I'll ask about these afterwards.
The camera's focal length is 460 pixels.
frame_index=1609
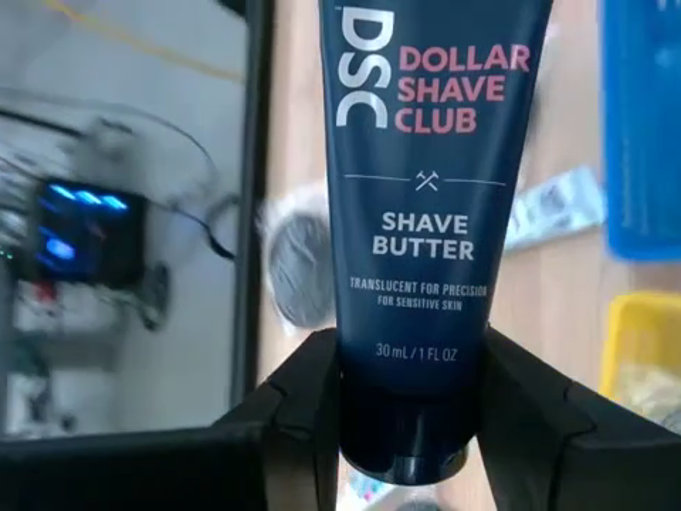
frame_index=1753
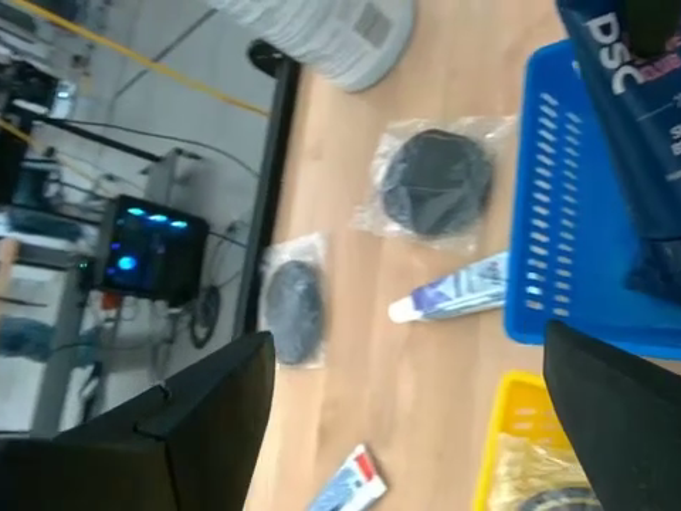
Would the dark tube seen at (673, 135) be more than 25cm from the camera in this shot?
no
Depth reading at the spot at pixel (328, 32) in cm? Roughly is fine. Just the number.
36
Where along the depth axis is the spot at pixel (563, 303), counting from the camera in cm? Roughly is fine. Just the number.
23
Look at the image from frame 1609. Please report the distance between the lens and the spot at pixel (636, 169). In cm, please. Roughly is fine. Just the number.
20
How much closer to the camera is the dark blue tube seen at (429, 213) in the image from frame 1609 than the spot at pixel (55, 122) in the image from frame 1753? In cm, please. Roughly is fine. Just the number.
253
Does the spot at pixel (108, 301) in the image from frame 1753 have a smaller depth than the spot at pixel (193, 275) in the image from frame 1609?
no
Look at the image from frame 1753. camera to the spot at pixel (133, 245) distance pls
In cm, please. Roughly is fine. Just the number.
231
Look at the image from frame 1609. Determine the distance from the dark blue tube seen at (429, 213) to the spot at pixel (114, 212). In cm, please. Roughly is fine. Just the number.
247
